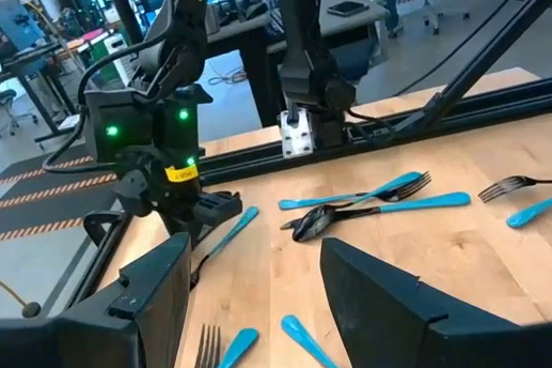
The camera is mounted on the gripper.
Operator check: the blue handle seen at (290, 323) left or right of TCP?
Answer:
Right.
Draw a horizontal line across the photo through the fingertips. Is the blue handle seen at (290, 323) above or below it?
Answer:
Below.
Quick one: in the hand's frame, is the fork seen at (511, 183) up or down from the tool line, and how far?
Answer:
7.1 cm down.
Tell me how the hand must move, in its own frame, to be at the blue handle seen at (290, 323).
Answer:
4.8 cm to the right, 18.9 cm down, 18.8 cm forward.
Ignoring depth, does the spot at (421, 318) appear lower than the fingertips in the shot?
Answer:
Yes.
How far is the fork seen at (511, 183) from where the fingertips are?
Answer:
Roughly 43.0 cm.
